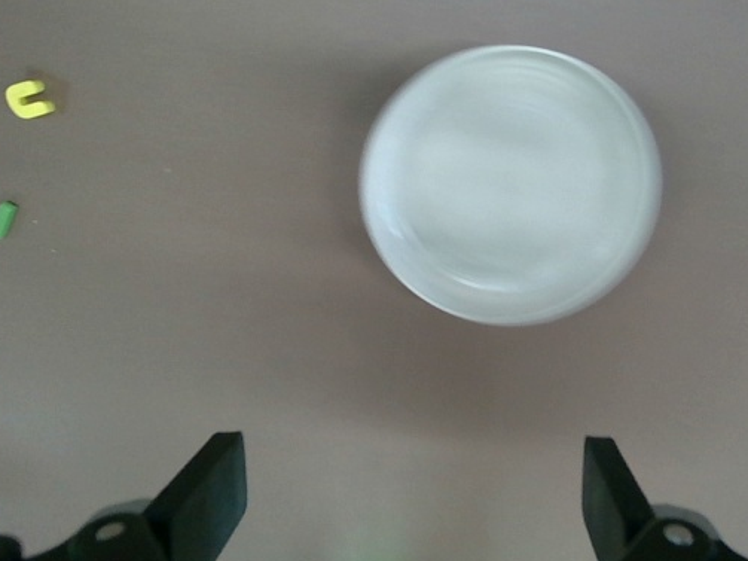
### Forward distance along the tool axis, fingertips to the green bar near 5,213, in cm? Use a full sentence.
The approach depth from the fingertips to the green bar near 5,213 is about 27.4 cm.

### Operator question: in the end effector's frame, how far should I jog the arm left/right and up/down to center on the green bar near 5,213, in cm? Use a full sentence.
To center the green bar near 5,213 on the tool axis, the gripper moves 32.6 cm left and 4.8 cm up.

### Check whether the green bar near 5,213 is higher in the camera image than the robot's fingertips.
Yes.

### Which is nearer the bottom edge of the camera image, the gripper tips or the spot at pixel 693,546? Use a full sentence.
The spot at pixel 693,546 is closer to the bottom edge than the gripper tips.

